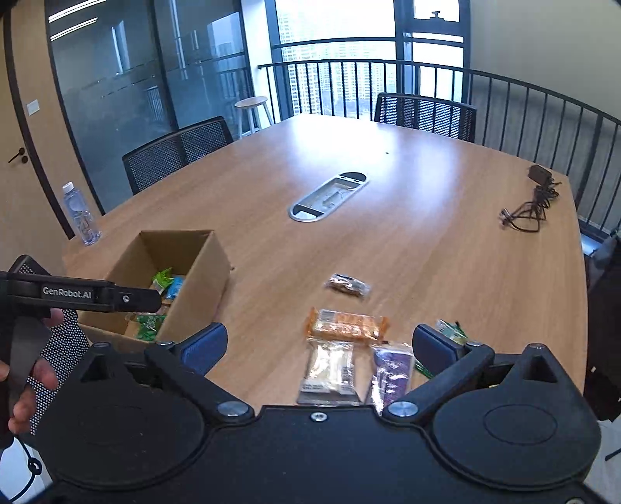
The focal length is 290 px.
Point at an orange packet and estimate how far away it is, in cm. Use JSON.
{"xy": [346, 325], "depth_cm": 36.4}
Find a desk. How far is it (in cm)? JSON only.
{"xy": [427, 240], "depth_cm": 51.3}
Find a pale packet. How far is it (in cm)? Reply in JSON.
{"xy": [330, 374], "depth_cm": 31.6}
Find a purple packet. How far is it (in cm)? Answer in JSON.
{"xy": [392, 370], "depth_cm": 30.4}
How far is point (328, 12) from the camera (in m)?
1.740
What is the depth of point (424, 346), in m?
0.116
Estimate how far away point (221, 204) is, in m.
0.684
